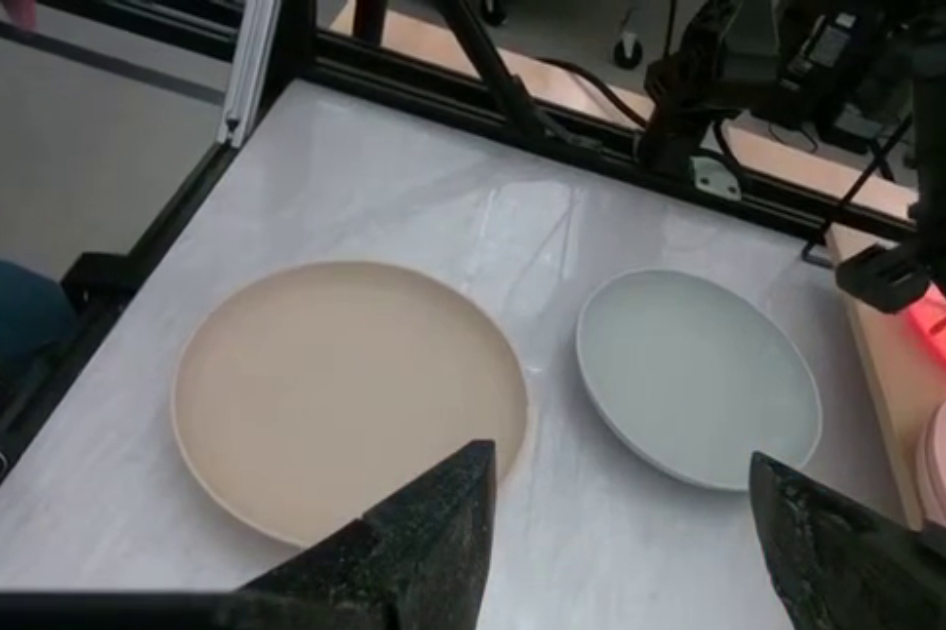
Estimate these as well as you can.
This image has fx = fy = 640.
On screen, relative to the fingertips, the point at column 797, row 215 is higher.
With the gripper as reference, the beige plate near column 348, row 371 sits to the left.
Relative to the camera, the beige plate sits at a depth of 389 mm.
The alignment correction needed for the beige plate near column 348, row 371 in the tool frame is 136 mm left and 91 mm down.
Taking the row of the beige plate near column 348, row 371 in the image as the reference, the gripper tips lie below it.
